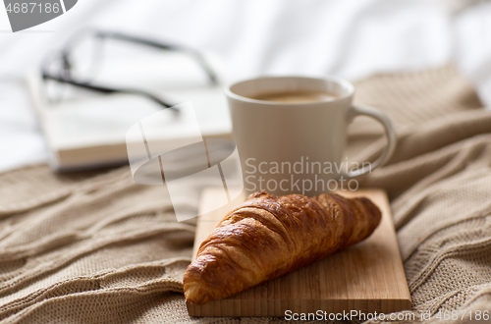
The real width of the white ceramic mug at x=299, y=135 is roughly 7.8 cm.
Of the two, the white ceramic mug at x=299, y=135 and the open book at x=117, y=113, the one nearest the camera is the white ceramic mug.
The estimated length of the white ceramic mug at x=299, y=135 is 11.0 cm.
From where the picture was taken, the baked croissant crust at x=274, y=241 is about 40.6 cm away.
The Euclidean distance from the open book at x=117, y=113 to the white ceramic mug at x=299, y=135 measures 23.7 cm.
